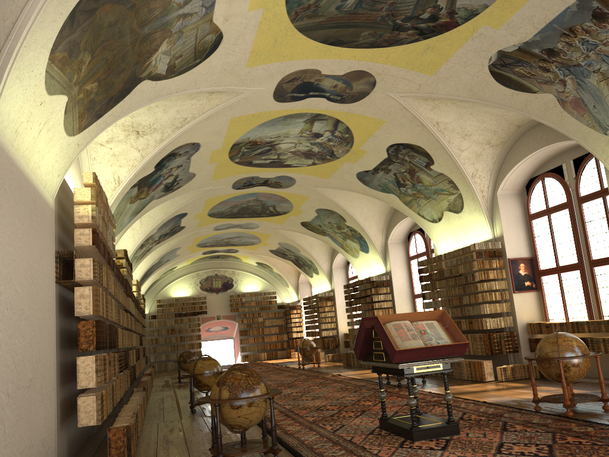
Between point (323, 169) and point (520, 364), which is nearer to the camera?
point (520, 364)

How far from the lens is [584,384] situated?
12.3 metres

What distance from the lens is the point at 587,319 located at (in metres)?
13.5

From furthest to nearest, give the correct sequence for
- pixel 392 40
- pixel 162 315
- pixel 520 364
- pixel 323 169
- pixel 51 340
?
pixel 162 315 > pixel 323 169 > pixel 520 364 > pixel 392 40 > pixel 51 340

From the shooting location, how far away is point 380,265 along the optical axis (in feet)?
76.8

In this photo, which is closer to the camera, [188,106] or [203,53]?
[203,53]

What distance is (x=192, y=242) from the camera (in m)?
29.2

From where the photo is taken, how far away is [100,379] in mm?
8467

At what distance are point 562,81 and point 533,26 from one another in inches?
60.7

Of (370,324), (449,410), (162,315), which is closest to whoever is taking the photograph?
(449,410)

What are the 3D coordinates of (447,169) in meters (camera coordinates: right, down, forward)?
(4.18, -2.02, 15.42)

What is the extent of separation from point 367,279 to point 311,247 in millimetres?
7093

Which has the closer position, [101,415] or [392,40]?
[101,415]

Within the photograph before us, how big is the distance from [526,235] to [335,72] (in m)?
7.71

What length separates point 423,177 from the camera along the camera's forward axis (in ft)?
54.2

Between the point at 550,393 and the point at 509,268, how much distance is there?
4327 millimetres

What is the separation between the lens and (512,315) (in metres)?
15.0

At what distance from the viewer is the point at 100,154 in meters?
12.1

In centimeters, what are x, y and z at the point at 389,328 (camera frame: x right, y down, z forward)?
(135, 141, 834)

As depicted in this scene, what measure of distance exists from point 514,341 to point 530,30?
8.39 m

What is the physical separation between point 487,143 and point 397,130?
2525 mm

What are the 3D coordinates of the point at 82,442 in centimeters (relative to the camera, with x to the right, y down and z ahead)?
(-443, 405, 1051)

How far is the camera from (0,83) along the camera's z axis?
5.21 metres
